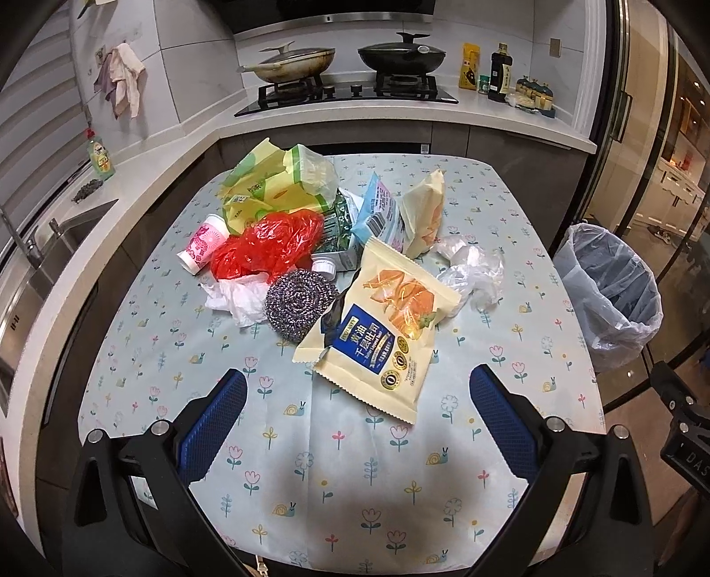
How far would I have to move to get from the spot at pixel (x=564, y=392) to the spot at pixel (x=300, y=378) in a straight line? Answer in millimetres. Number only.
Answer:
276
From the camera, how far is the spot at pixel (x=468, y=77)? Answer in millimetres. Number only.
Answer:
888
Work out how far the spot at pixel (x=564, y=392) is from the camera's viewpoint. Answer in millimetres. Number only.
Answer:
208
How far away from the viewer does the spot at pixel (x=323, y=393) sit? Answer in millimetres. Number only.
Answer:
240
